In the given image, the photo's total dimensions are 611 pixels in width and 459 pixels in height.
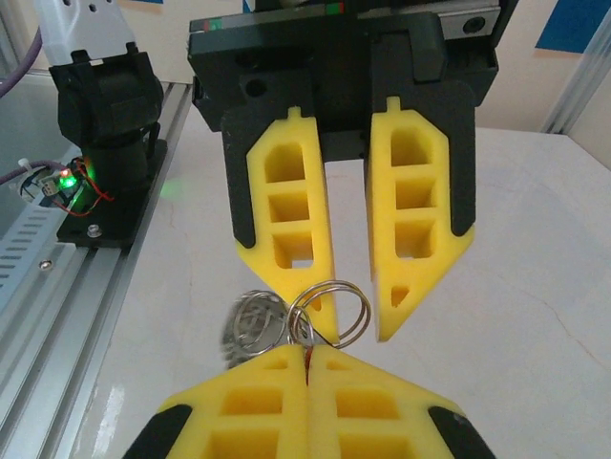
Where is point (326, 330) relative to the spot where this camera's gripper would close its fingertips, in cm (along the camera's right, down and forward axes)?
(0.5, -0.6, 1.0)

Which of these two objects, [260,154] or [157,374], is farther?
[157,374]

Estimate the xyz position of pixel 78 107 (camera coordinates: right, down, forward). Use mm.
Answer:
(-195, -106, 323)

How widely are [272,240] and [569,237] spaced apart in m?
0.502

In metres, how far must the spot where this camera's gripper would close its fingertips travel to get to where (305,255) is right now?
0.036

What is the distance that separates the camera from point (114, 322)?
0.992 feet

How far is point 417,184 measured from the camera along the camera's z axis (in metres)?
0.101

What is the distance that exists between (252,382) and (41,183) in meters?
0.393

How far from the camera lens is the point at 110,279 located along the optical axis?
1.099 feet

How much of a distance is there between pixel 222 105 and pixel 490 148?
61.8cm

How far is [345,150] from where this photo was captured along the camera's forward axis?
0.504 feet

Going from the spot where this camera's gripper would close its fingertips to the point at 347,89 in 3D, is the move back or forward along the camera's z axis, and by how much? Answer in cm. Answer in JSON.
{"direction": "forward", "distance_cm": 2.8}

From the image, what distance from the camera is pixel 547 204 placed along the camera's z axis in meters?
0.523

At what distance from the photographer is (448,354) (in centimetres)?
31.9

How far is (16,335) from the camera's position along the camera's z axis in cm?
28.3

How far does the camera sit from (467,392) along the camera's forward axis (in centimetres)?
29.5

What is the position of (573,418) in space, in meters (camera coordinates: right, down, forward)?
(0.211, 0.148, 0.291)

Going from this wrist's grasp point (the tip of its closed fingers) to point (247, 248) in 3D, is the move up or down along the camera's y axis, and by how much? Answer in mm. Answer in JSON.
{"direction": "up", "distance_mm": 28}

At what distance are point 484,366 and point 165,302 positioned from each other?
0.276m

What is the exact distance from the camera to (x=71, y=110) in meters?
0.330

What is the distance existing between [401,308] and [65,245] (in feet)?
1.179

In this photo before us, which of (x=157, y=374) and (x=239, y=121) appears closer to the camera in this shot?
(x=239, y=121)

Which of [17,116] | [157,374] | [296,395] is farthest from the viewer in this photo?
[17,116]

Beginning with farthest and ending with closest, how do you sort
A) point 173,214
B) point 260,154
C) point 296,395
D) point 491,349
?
point 173,214 > point 491,349 > point 260,154 > point 296,395

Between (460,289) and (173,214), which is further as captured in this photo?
(173,214)

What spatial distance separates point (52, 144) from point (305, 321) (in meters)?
0.516

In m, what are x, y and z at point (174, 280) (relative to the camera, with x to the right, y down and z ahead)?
(-0.117, 0.046, 0.339)
